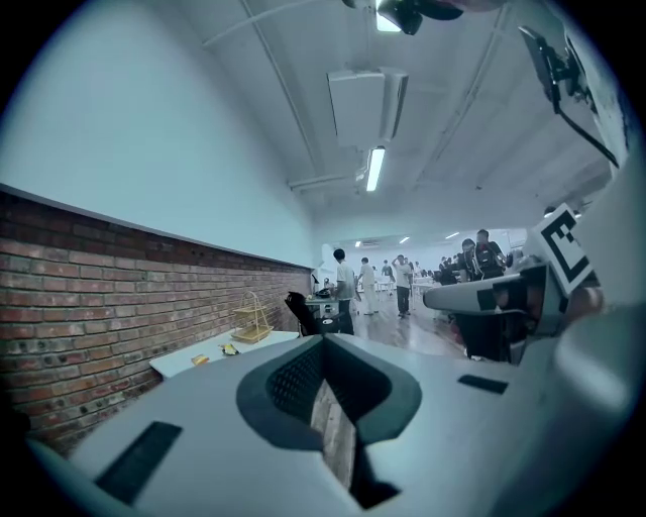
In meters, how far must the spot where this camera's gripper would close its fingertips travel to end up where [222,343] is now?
1.116

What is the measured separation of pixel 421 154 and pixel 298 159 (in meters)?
2.445

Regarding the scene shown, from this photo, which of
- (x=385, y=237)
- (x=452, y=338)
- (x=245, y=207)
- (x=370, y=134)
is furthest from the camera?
(x=385, y=237)

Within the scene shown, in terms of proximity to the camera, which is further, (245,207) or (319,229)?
(319,229)

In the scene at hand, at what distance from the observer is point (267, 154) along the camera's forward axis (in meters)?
1.721

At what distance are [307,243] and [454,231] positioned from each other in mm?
3883

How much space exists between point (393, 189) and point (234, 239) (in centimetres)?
399.5

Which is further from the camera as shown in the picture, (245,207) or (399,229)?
(399,229)

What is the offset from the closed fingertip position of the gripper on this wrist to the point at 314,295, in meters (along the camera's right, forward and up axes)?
(-0.156, 2.904, -0.663)

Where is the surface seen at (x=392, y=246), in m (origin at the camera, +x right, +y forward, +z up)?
(2.207, 4.514, 0.409)

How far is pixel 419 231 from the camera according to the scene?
3.471m

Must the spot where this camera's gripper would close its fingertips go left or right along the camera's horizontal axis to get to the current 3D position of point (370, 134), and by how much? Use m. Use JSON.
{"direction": "right", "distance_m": 0.570}

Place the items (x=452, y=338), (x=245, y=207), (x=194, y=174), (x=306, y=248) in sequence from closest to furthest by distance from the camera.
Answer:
(x=194, y=174), (x=245, y=207), (x=452, y=338), (x=306, y=248)

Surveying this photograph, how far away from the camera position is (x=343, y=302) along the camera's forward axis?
8.343 feet

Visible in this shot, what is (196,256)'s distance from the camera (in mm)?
891

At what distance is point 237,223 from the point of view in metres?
1.179

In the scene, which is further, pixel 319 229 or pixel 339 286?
pixel 319 229

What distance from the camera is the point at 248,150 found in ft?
4.288

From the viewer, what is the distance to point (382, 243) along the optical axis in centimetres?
457.9

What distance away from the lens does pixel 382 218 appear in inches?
143.88

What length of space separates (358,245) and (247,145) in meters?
4.006

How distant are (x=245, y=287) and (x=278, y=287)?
71.4cm

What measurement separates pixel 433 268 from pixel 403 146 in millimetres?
3628

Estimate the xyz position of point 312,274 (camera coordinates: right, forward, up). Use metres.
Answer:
(-0.245, 3.945, -0.373)

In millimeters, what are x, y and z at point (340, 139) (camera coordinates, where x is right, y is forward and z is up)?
(226, 1535, 1436)

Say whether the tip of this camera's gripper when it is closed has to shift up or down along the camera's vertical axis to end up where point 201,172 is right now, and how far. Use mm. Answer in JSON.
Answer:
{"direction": "up", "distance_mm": 640}

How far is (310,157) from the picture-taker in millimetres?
2171
